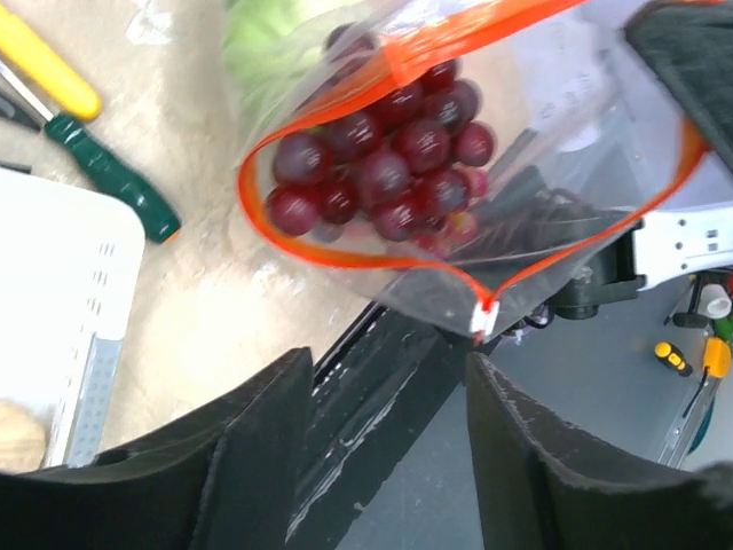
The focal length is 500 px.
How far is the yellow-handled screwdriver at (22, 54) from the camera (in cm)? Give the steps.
True span ≈ 2.1 cm
Opposite edges: (13, 65), (39, 36)
Apparent span = √((39 - 13)² + (65 - 36)²) = 39 px
Distance from the camera = focal length × true span / apparent span = 500 × 2.1 / 39 = 26.9 cm
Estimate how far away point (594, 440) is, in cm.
8.3
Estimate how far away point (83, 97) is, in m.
0.277
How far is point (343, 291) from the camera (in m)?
0.403
